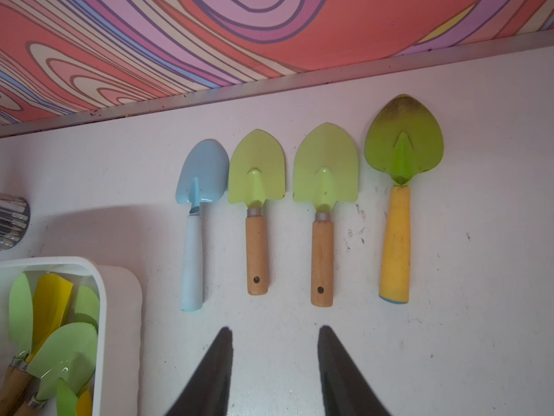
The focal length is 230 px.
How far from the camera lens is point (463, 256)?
230 millimetres

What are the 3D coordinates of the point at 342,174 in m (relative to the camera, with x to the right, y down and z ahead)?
(0.074, -0.035, 0.263)

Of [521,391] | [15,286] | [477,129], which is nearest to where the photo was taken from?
[521,391]

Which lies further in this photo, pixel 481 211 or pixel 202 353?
pixel 202 353

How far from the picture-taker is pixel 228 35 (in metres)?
0.28

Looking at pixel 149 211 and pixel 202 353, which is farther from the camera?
pixel 149 211

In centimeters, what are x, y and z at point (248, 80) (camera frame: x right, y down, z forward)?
(-4.1, -17.0, 33.2)

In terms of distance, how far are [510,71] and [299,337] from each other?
35.3 centimetres

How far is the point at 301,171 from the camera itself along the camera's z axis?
279 millimetres

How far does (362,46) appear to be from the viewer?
0.28 meters

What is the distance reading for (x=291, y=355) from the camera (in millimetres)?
248

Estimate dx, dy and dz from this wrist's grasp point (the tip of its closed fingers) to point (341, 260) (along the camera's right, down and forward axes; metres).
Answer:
(0.070, 0.003, 0.160)

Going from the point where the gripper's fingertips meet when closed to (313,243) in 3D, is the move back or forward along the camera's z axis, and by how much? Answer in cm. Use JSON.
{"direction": "forward", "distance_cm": 15.2}

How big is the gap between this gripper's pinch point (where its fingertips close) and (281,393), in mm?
196

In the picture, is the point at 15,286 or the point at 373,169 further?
the point at 15,286

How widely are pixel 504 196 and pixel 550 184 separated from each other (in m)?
0.04

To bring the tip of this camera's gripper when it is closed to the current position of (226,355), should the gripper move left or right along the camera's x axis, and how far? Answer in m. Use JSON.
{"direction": "left", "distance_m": 0.017}

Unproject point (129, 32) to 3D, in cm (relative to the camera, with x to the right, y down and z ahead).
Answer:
(-17.7, -19.5, 27.6)

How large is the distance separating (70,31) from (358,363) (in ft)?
1.56

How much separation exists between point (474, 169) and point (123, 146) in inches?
18.14

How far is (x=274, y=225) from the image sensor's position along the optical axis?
280mm

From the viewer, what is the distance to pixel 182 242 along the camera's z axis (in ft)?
0.99

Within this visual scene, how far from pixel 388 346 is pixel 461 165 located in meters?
0.19

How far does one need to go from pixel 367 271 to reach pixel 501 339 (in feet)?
0.40

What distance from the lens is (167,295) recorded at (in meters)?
0.29

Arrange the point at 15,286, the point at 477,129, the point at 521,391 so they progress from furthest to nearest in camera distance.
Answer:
the point at 15,286, the point at 477,129, the point at 521,391

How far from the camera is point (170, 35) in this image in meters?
0.28
